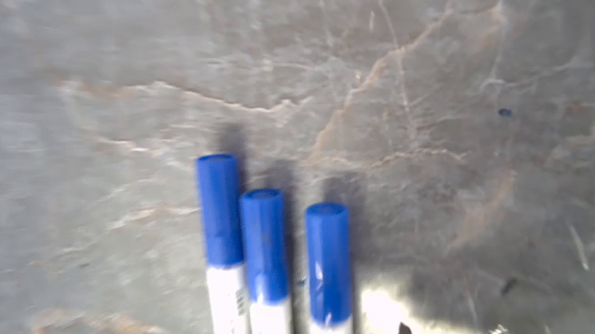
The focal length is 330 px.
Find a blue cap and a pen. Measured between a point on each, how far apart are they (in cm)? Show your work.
Blue cap: pixel (327, 216), depth: about 9.5 cm
Pen: pixel (217, 177), depth: about 10.7 cm
Difference in the image plane: about 3.7 cm
Depth difference = 10.7 - 9.5 = 1.2 cm
Distance = sqrt(difference in the image plane^2 + depth difference^2) = sqrt(3.7^2 + 1.2^2) = 3.9 cm
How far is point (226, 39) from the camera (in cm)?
10.4
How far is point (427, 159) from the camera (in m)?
0.094
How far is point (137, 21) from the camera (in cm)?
11.3
